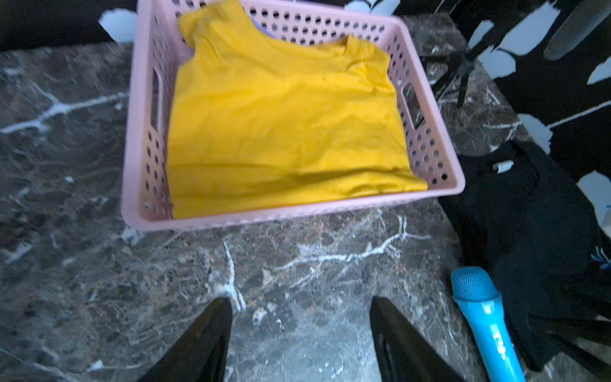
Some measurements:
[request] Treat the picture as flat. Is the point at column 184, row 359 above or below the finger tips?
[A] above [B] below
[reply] [B] below
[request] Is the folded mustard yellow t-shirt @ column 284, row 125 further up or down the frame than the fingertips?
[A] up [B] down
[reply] [A] up
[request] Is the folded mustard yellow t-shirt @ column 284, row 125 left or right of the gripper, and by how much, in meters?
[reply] left by 0.019m
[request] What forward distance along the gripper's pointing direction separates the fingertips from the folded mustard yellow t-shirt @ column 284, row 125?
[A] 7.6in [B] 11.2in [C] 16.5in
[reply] [A] 7.6in
